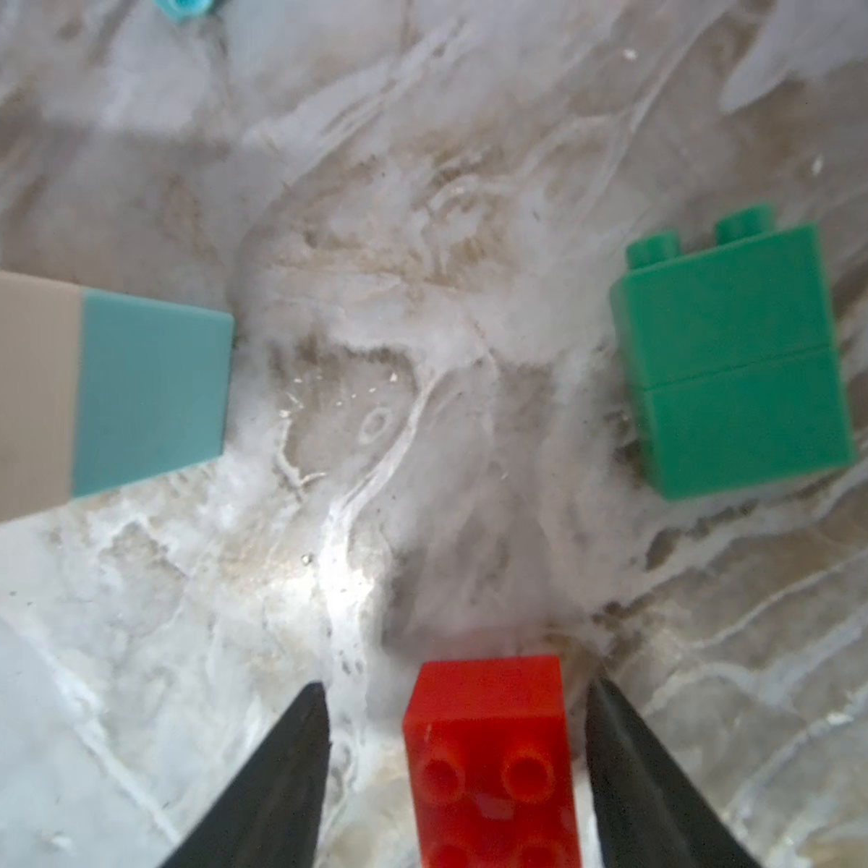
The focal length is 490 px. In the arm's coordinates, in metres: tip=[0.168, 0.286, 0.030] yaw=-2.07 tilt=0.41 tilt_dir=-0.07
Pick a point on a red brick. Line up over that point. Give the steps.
Red brick: at (487, 751)
Going straight down, the gripper lands at: (463, 709)
Offset right in the picture ≈ 0.005 m
Offset up in the picture ≈ -0.007 m
Picture right, in the arm's axes = (cos(yaw), sin(yaw)) = (cos(-2.07), sin(-2.07)) = (-0.479, -0.878)
Picture up, in the arm's axes = (-sin(yaw), cos(yaw)) = (0.878, -0.479)
Move = offset right · picture right + offset up · picture up = 0.005 · (-0.479, -0.878) + (-0.007) · (0.878, -0.479) = (-0.009, -0.001) m
Goal = tip + move = (0.168, 0.286) + (-0.009, -0.001) = (0.159, 0.285) m
Distance to move = √((-0.009)² + (-0.001)²) = 0.009 m
Lined up already (within 0.02 m)? 0.009 < 0.02, so yes
